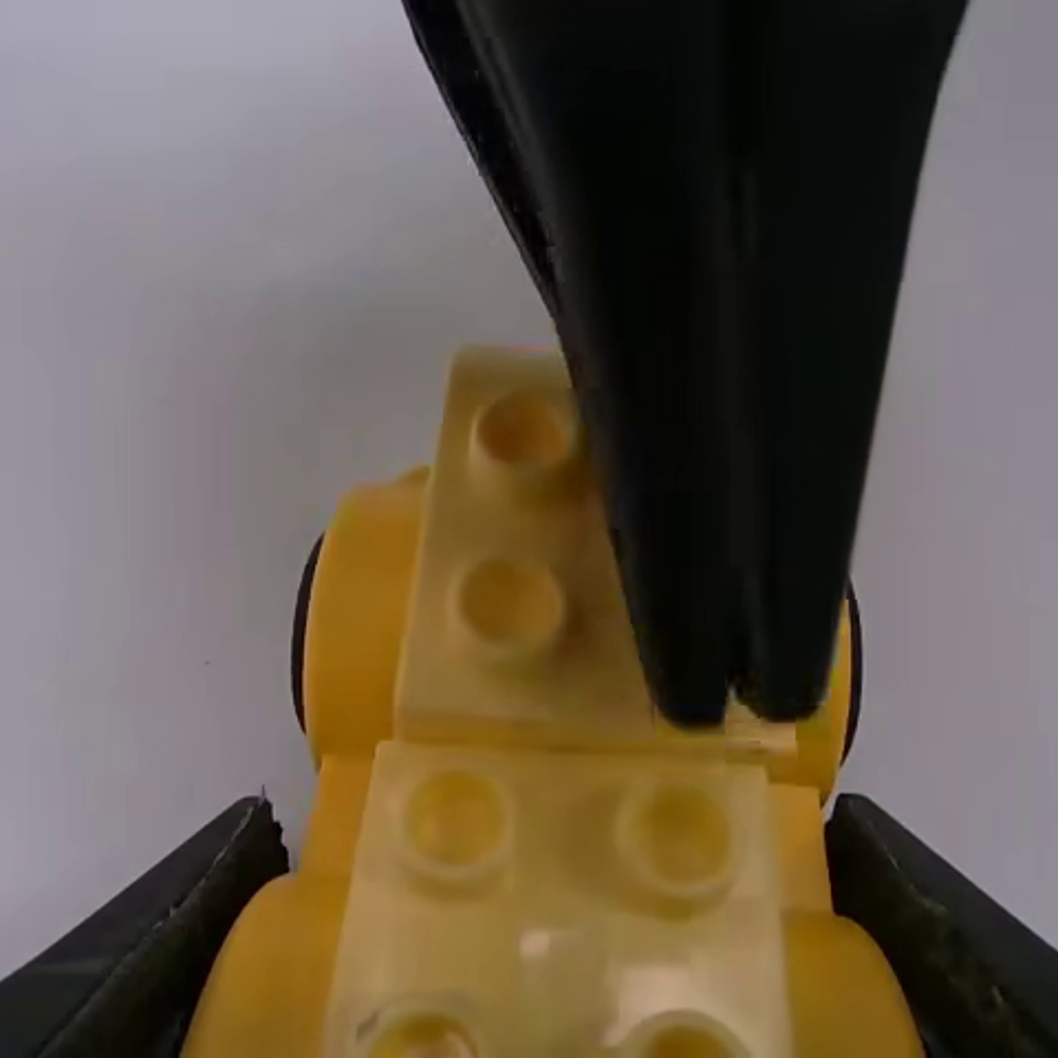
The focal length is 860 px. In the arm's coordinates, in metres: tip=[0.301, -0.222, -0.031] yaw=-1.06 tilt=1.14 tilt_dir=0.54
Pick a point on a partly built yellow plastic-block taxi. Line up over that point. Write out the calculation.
Partly built yellow plastic-block taxi: at (569, 970)
Going straight down, the gripper lands at: (536, 849)
Offset right in the image ≈ 0.004 m
Offset up in the image ≈ -0.018 m
Image right, in the arm's axes = (cos(yaw), sin(yaw)) = (cos(-1.06), sin(-1.06)) = (0.489, -0.872)
Image up, in the arm's axes = (-sin(yaw), cos(yaw)) = (0.872, 0.489)
Move = offset right × image right + offset up × image up = 0.004 × (0.489, -0.872) + (-0.018) × (0.872, 0.489) = (-0.014, -0.012) m
New position = tip + move = (0.301, -0.222) + (-0.014, -0.012) = (0.287, -0.234) m
Distance to move = √((-0.014)² + (-0.012)²) = 0.018 m
Lined up before moving (within 0.02 m)? 0.018 < 0.02, so yes
